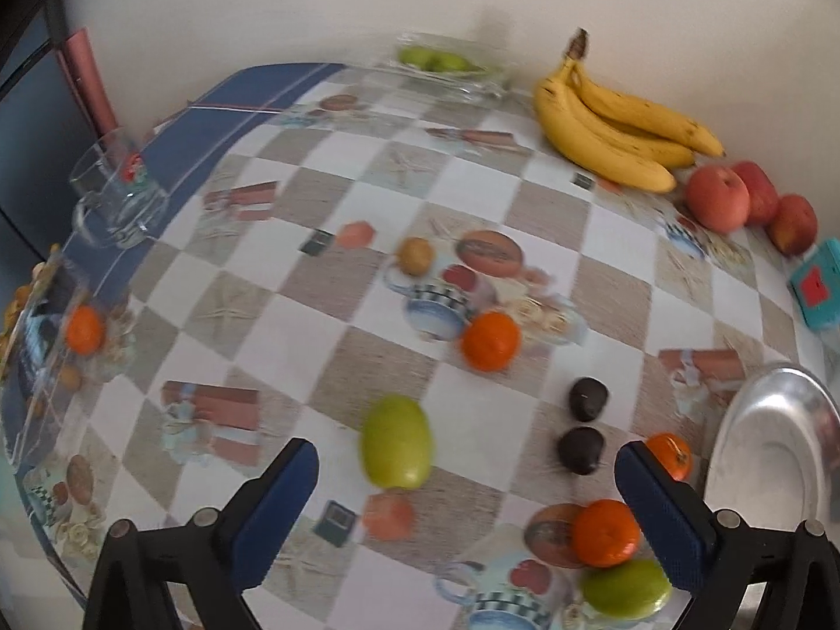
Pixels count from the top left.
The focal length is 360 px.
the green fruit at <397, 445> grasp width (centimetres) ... 3.7
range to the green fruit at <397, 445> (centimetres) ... 17.0
